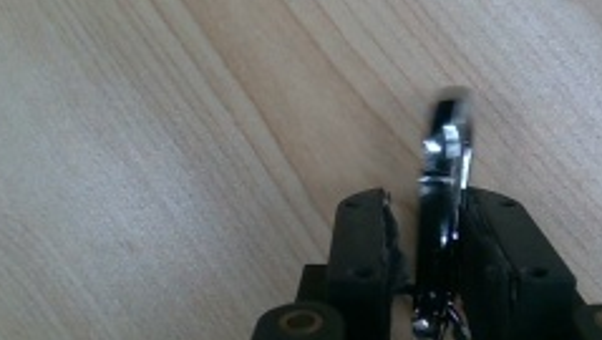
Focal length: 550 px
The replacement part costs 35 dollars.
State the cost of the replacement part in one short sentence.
The replacement part costs 35 dollars.
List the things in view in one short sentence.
A shiny metal object, a two-fingered gripper and a wood-grain surface are in view.
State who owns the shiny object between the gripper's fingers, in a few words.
Can't tell from the photo.
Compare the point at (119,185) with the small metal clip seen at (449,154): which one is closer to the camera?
small metal clip seen at (449,154)
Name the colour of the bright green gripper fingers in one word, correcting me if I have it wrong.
Black
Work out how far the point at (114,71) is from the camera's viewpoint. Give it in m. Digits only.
0.130
